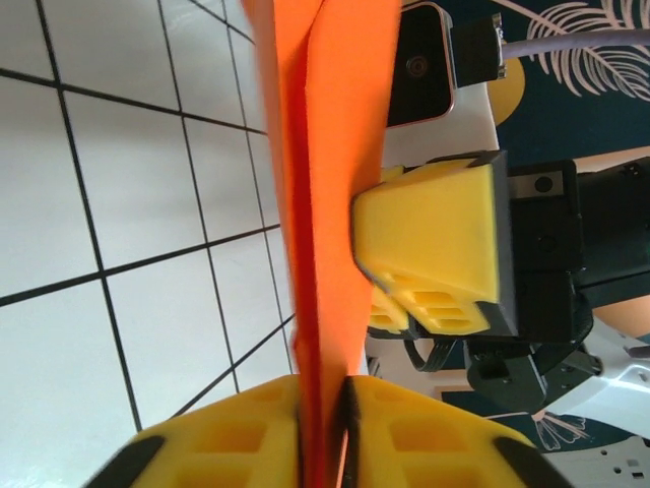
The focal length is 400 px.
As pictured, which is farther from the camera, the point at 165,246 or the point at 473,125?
the point at 165,246

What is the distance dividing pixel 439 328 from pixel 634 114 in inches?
27.50

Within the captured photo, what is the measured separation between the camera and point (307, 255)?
6.8 centimetres

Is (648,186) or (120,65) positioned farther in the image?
(120,65)

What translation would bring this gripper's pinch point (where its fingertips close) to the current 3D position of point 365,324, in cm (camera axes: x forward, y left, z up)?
(0.5, -0.9, 1.5)

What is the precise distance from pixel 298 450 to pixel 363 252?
42mm

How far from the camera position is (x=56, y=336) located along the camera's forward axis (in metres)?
0.19

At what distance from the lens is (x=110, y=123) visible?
0.23m

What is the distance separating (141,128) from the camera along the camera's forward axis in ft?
0.85

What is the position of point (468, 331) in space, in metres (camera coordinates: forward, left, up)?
(0.120, -0.044, -0.026)

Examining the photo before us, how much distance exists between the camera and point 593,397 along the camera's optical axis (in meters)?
0.25

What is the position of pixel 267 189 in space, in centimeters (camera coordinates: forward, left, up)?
(42.2, 5.8, 6.0)

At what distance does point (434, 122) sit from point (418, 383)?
2.294ft

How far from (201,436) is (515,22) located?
770 mm

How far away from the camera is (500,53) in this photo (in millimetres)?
153

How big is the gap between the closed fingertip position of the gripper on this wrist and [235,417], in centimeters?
2.8

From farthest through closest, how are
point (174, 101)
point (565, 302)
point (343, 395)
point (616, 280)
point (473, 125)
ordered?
point (174, 101)
point (616, 280)
point (473, 125)
point (565, 302)
point (343, 395)

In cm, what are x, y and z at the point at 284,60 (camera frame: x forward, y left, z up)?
(6.1, 0.6, 2.8)

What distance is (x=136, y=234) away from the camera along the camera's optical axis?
244mm

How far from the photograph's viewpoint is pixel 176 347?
0.866 ft

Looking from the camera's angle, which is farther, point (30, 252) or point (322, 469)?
point (30, 252)

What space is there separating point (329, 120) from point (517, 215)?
106mm

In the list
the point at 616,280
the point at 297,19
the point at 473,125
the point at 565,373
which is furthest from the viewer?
the point at 565,373

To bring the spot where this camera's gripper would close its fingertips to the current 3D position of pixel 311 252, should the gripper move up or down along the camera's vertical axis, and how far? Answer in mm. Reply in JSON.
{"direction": "up", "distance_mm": 33}

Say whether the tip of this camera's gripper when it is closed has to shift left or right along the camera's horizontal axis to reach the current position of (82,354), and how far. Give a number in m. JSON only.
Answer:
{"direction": "left", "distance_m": 0.123}

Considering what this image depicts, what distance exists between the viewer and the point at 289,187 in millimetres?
65
